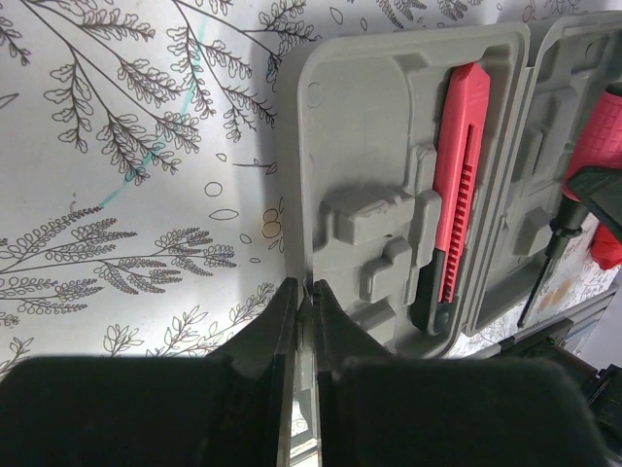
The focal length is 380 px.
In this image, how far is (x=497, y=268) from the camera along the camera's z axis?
0.937 ft

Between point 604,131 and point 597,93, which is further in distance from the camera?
point 597,93

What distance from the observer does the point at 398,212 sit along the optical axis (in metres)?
0.167

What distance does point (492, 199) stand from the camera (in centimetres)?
20.3

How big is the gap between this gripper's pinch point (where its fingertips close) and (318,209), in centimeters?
3.2

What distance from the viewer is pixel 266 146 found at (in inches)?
5.44

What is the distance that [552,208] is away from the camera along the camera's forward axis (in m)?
0.295

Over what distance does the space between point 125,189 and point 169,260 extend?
31 mm

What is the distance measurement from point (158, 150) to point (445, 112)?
12.5 centimetres

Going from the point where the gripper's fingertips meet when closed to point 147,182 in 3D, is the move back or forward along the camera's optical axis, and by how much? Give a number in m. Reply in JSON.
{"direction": "back", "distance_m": 0.030}

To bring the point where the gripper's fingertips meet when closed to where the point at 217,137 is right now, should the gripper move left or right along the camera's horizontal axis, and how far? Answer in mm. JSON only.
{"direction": "left", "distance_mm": 28}

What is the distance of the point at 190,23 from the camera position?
10.7cm

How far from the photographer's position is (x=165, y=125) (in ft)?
0.377

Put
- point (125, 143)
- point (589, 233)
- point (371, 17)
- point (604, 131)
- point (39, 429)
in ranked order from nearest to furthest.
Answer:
point (39, 429) < point (125, 143) < point (371, 17) < point (604, 131) < point (589, 233)

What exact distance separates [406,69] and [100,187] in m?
0.120

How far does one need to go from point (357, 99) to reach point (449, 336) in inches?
6.82

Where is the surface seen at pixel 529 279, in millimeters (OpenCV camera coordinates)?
(182, 35, 315)

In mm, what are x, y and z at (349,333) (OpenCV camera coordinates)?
(9, 23, 90)

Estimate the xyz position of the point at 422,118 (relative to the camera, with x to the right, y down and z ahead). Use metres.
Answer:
(0.049, -0.054, 0.170)

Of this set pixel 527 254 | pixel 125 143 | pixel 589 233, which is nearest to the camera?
pixel 125 143

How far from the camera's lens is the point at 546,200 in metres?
0.283

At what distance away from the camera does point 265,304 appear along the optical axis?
173 millimetres

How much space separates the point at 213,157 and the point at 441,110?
10.9 centimetres

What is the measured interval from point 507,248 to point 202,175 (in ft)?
0.791

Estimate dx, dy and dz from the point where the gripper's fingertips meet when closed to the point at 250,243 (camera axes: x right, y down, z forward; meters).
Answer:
(-0.022, -0.016, 0.004)

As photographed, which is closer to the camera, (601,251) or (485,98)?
(485,98)

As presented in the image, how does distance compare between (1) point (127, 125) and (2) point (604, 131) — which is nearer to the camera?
(1) point (127, 125)
